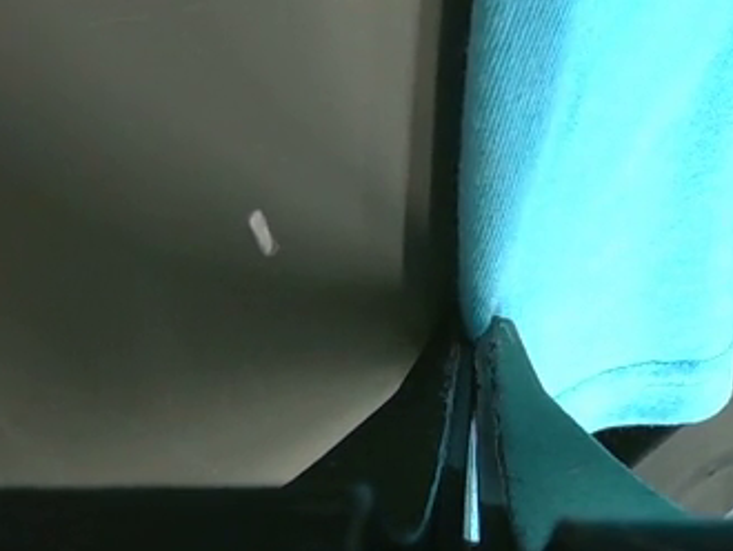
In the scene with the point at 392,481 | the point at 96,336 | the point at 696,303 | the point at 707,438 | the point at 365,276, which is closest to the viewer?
the point at 392,481

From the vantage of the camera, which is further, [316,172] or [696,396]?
[696,396]

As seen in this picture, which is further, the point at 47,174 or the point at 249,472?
the point at 249,472

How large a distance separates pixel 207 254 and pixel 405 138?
0.096ft

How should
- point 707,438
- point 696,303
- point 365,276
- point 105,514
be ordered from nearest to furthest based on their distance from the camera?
1. point 105,514
2. point 365,276
3. point 696,303
4. point 707,438

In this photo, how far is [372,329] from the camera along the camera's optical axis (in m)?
0.13

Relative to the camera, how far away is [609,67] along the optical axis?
0.12 metres

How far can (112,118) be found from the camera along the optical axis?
0.09 meters

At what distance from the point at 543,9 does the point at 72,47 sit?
0.06 metres

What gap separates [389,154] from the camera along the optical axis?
0.11 metres

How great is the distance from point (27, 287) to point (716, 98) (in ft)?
0.38

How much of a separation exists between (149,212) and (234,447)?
0.154 feet

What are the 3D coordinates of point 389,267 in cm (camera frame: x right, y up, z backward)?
(0.4, 0.1, -12.7)

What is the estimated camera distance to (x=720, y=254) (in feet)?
0.57

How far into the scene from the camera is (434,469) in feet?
0.28

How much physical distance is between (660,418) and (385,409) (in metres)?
0.11

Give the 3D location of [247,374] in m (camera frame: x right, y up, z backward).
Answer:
(-0.016, -0.013, -0.122)

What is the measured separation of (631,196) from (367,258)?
5.6cm

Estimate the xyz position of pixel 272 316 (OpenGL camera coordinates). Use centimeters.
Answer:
(-1.2, -0.5, -11.8)

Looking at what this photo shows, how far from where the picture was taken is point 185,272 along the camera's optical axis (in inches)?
4.10

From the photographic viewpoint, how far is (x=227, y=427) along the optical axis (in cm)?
12.7

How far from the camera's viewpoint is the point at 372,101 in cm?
10.5

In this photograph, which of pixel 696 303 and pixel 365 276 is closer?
pixel 365 276
